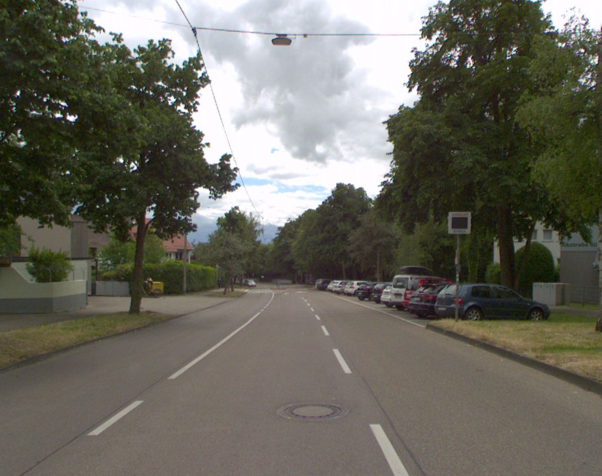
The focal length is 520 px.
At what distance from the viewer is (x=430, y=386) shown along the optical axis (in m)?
7.15

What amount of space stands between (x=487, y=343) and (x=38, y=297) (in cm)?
1773

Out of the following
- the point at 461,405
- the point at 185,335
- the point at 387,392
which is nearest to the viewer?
the point at 461,405

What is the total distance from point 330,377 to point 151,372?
303 cm

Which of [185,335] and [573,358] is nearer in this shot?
[573,358]

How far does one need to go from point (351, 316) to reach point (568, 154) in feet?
34.4

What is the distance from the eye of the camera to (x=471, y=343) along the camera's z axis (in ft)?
39.0

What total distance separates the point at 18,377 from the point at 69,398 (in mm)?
2290

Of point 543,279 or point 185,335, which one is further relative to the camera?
point 543,279

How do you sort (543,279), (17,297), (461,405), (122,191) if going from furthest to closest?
(543,279), (17,297), (122,191), (461,405)

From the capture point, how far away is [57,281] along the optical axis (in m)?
21.8

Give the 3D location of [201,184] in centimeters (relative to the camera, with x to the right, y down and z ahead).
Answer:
(-396, -202, 2080)

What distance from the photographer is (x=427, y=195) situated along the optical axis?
20660 millimetres

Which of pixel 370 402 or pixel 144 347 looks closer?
pixel 370 402

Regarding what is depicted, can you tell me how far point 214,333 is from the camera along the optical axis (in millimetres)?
14782

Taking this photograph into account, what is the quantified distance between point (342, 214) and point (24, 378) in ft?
209

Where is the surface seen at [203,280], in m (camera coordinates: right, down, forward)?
(-11.57, 4.99, 61.16)

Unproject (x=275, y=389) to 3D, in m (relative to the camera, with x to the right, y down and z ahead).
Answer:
(-0.37, 2.07, 7.08)

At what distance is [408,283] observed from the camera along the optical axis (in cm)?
2426

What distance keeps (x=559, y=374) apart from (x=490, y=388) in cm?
155

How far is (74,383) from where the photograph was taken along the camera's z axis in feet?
25.7

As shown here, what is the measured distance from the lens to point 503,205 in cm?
2388

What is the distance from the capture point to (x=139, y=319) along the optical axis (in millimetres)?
18093
